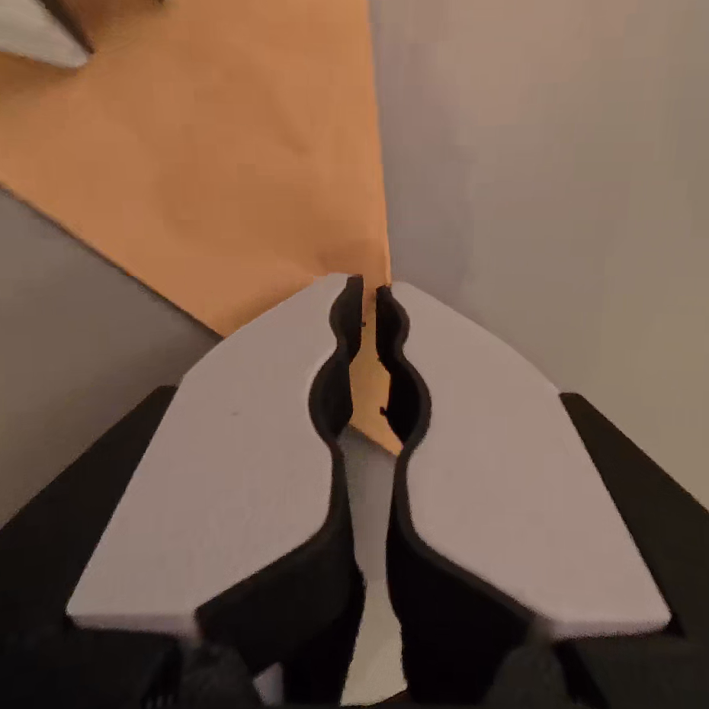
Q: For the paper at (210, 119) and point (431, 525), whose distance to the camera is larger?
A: paper at (210, 119)
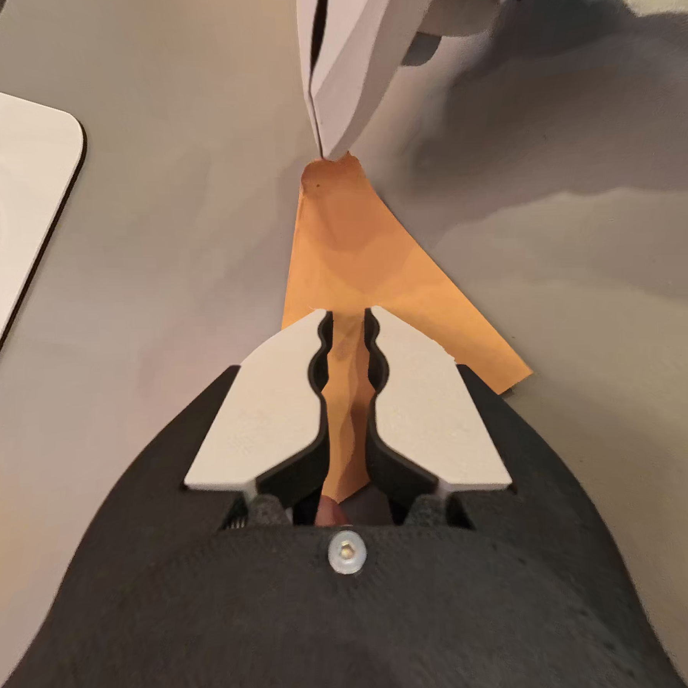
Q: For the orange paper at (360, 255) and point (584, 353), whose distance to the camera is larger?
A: orange paper at (360, 255)
